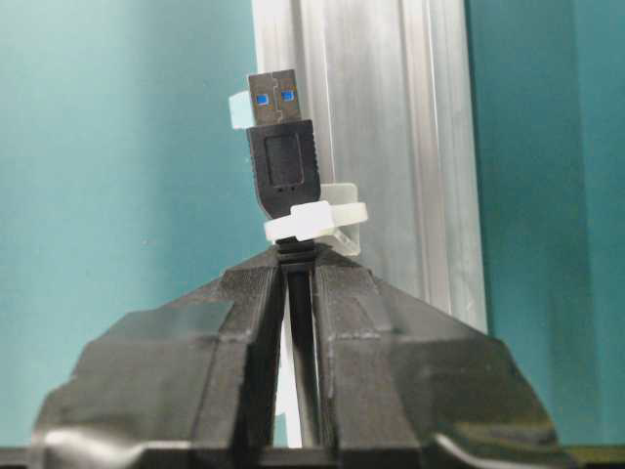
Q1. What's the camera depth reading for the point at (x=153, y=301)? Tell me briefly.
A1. The point at (x=153, y=301) sits about 20.5 centimetres away.

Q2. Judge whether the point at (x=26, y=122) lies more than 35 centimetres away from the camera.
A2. no

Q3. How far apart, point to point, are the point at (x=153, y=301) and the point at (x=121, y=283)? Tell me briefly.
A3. I'd say 1.2 centimetres.

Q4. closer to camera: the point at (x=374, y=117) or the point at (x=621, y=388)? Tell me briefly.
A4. The point at (x=374, y=117) is closer.

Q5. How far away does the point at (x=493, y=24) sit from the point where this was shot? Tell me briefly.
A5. 20.6 centimetres or so.

